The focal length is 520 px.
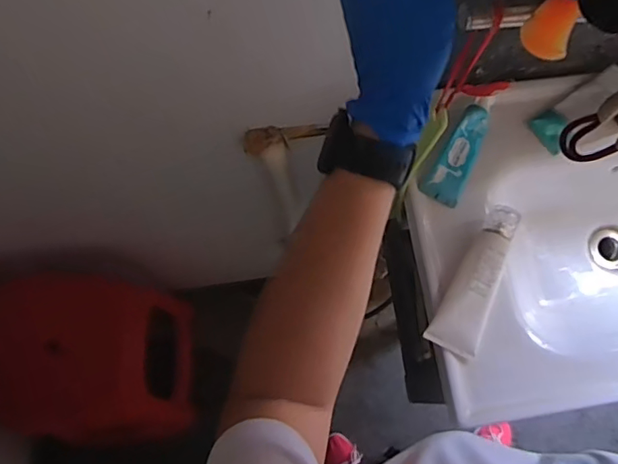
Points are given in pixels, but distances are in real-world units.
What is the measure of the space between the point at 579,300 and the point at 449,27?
1.691ft

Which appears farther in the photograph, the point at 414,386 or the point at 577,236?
the point at 414,386

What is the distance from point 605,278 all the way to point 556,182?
145mm

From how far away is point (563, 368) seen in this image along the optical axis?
58.1cm

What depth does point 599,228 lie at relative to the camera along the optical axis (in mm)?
737

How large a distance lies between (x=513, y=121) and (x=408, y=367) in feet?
1.47

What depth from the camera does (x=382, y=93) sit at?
0.31 meters

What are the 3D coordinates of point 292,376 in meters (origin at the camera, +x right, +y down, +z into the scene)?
(-0.011, 0.097, 0.348)

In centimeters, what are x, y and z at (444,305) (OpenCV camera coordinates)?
(14.8, 8.0, 57.1)

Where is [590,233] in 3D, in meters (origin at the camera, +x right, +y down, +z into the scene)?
(0.398, 0.001, 0.735)

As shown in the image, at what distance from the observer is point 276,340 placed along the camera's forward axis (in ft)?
1.15

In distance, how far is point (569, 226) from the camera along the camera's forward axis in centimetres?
73.1

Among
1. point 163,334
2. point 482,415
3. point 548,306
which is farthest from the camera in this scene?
point 163,334

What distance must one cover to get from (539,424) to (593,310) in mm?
842

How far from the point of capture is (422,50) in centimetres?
29.5

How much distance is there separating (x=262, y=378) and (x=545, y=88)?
21.21 inches

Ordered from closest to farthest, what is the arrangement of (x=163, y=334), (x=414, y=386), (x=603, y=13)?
(x=603, y=13)
(x=414, y=386)
(x=163, y=334)

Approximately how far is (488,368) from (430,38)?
402 millimetres

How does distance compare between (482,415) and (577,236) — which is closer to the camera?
(482,415)

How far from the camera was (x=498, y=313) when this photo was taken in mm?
585

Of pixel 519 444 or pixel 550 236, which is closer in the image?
pixel 550 236

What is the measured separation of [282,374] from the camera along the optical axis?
1.143 ft

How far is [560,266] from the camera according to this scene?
2.336ft
